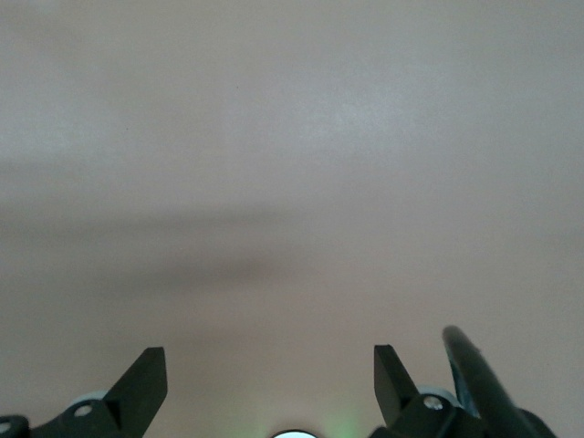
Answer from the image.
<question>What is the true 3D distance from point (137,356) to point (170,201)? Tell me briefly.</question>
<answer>The distance is about 0.319 metres.</answer>
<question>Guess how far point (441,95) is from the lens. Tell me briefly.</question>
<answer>Around 0.605 metres.</answer>
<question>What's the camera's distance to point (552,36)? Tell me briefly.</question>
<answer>I'd estimate 0.588 metres.</answer>
